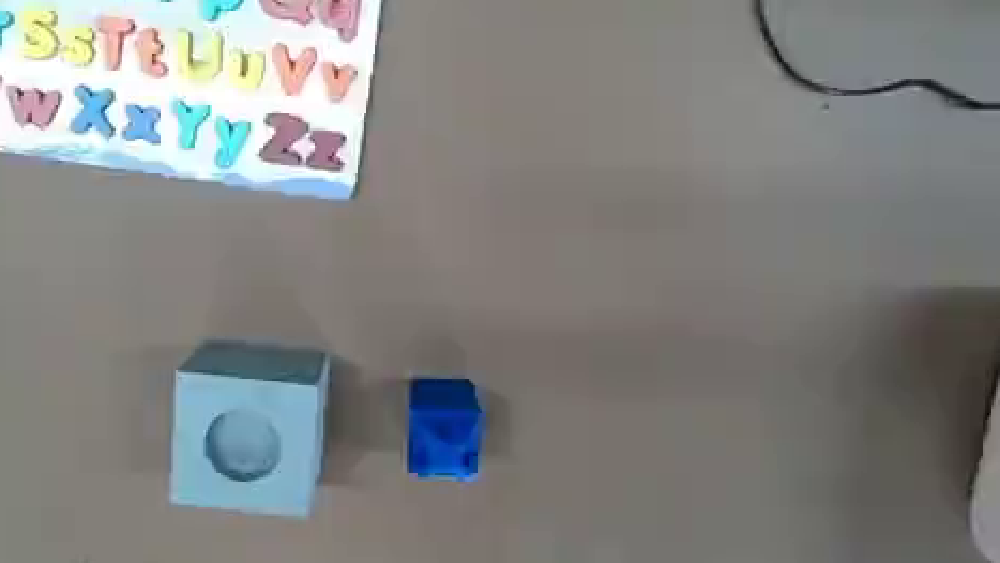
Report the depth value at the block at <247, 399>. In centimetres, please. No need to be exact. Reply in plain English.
I'd say 52 centimeters.
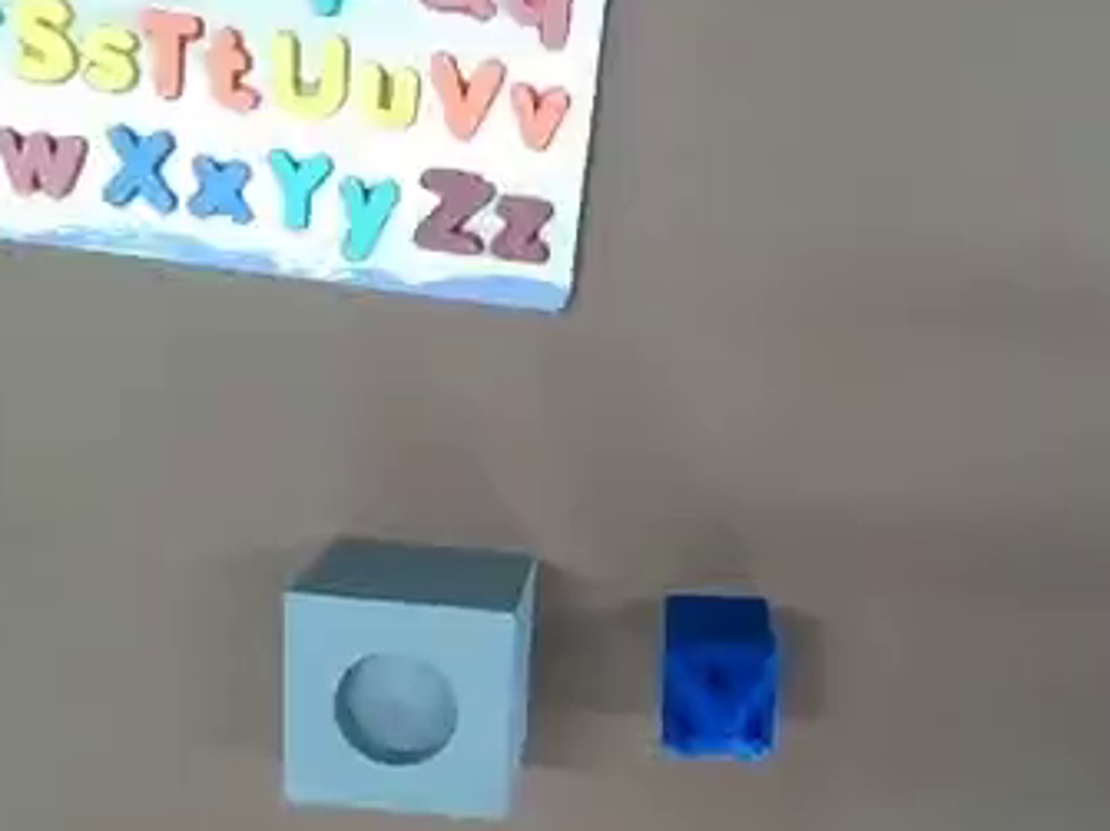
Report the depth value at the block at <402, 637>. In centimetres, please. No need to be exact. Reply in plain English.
I'd say 50 centimeters.
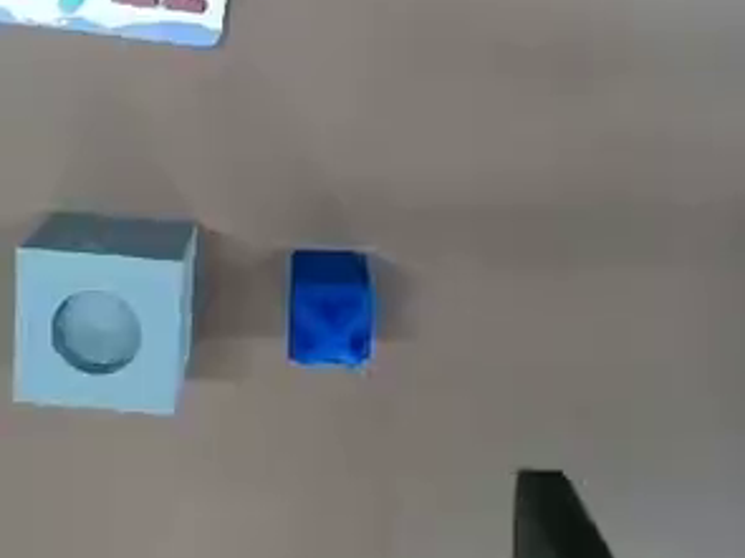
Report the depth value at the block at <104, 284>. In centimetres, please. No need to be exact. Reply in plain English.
I'd say 53 centimeters.
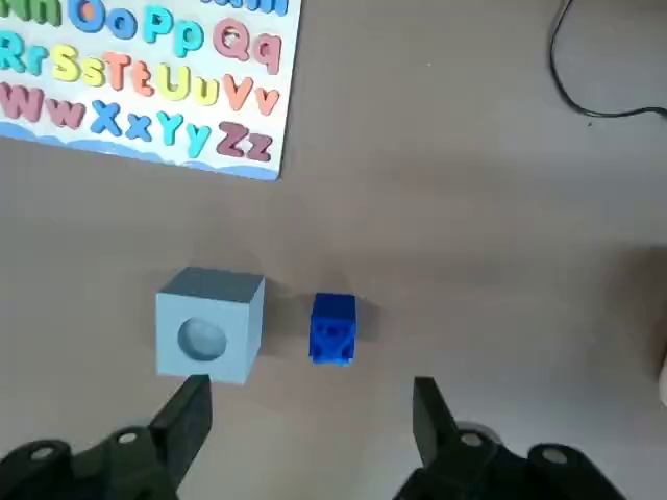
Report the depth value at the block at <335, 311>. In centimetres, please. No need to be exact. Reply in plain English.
I'd say 42 centimeters.
